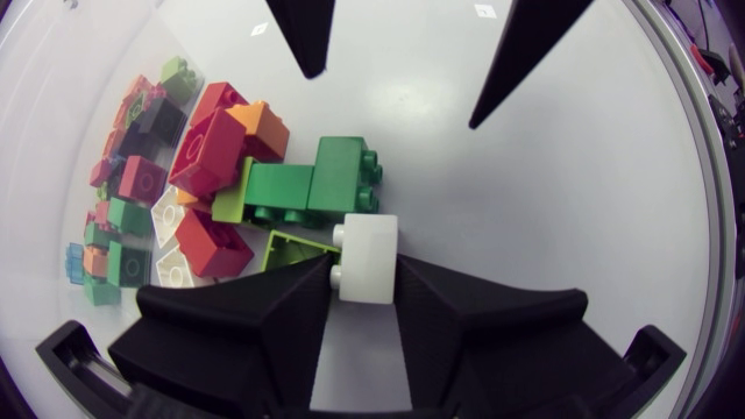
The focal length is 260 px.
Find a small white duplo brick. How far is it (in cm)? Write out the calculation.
Pixel: (363, 258)
Edges: (340, 257), (396, 259)
Apparent size = sqrt((396 - 340)^2 + (259 - 257)^2) = 56 px
Physical size ≈ 2.0 cm
Depth = focal length * physical size / apparent size = 260 * 2.0 / 56 = 9.3 cm
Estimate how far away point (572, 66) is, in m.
0.125
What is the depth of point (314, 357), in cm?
7.0
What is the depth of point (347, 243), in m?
0.094
